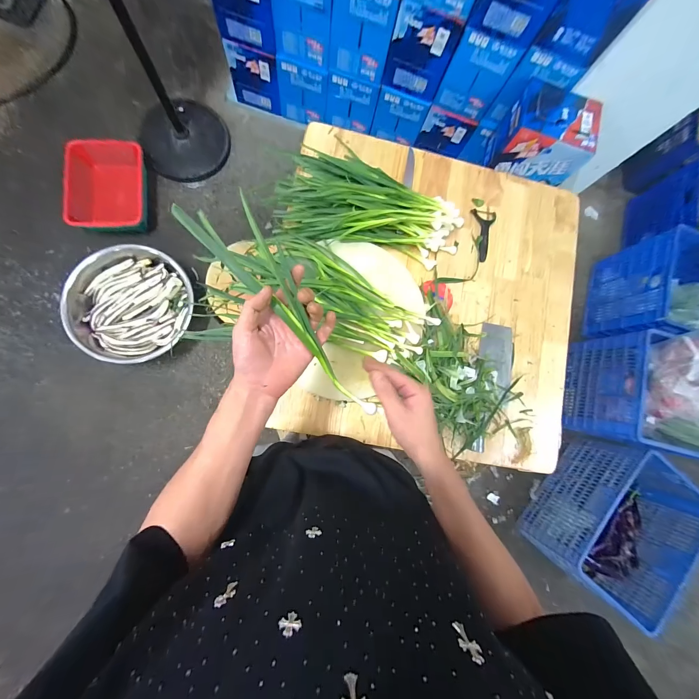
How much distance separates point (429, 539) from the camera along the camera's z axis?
1.120 ft

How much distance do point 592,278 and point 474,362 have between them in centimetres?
161.5

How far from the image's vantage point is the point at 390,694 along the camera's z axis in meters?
0.182

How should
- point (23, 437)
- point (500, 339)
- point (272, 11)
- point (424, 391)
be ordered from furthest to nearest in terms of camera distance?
point (23, 437)
point (272, 11)
point (500, 339)
point (424, 391)

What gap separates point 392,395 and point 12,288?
1828 mm

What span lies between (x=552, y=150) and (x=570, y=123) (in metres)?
0.091

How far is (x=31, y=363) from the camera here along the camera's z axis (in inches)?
52.07

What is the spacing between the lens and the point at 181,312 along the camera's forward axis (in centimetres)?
128.5

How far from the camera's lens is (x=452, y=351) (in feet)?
2.230

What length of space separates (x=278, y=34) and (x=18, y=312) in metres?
1.551

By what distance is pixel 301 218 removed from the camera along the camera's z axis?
2.293ft

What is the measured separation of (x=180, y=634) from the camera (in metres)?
0.223

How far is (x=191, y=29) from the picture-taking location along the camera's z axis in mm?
1740

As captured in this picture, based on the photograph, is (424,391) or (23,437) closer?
(424,391)

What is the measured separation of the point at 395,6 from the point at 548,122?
0.652m

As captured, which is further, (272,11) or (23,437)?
(23,437)

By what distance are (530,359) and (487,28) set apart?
1117 mm

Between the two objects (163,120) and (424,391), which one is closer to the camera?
(424,391)

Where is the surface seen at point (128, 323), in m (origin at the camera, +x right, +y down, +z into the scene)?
(-0.926, -0.109, 1.255)

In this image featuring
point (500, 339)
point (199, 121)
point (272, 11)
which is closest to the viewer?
point (500, 339)

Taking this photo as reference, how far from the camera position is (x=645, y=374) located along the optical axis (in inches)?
47.58

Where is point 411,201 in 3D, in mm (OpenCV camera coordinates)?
(142, -336, 680)

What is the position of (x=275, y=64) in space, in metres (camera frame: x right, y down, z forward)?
(-0.308, -1.194, 1.257)
